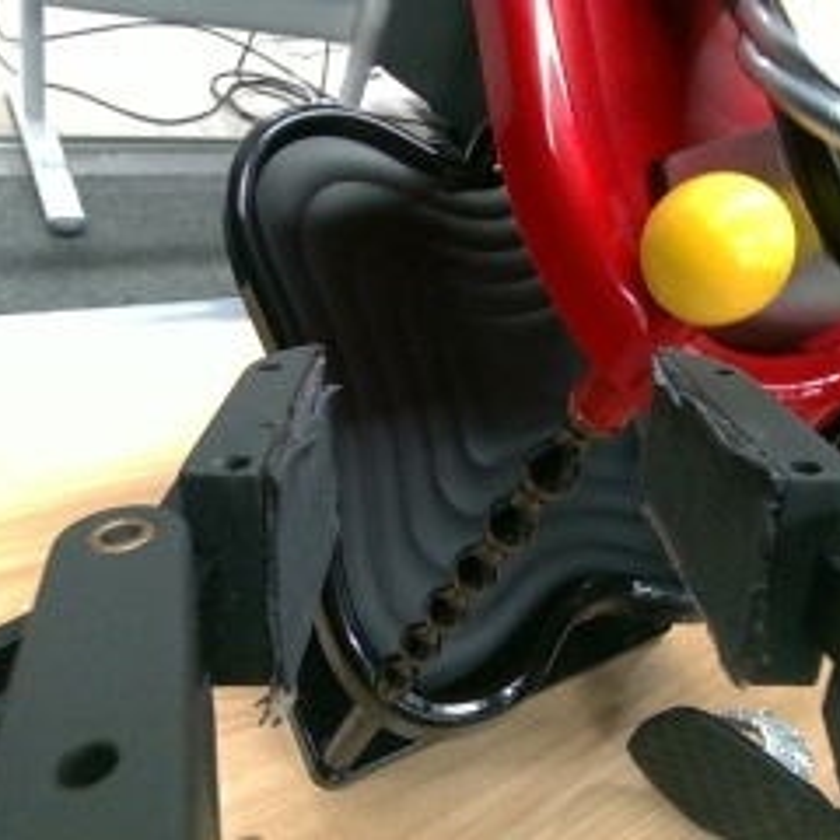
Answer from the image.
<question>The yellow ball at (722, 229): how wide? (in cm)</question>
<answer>3.0</answer>
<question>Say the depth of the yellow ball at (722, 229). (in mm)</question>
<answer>152</answer>
